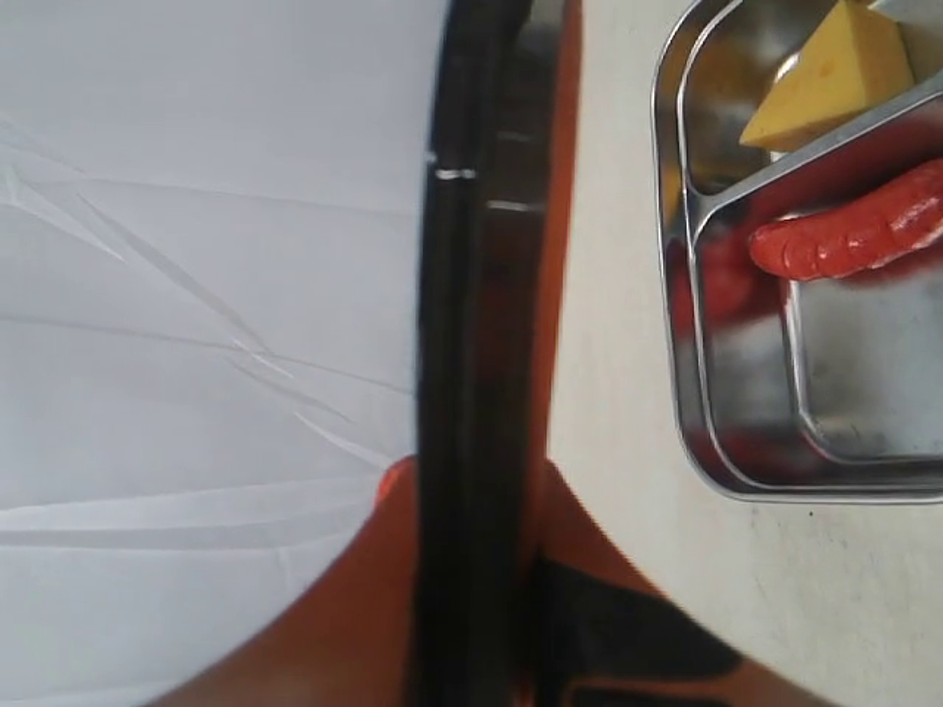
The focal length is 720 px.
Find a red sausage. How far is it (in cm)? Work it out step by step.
Pixel: (849, 239)
Edge pixels: (845, 205), (870, 268)
Apparent size = sqrt((870 - 845)^2 + (268 - 205)^2) = 68 px
Actual size ≈ 2.7 cm
Depth = focal length * actual size / apparent size = 720 * 2.7 / 68 = 28.6 cm
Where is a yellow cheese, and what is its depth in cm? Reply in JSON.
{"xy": [852, 67], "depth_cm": 28.6}
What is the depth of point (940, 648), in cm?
27.0
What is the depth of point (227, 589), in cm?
62.0
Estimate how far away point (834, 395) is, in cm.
32.0
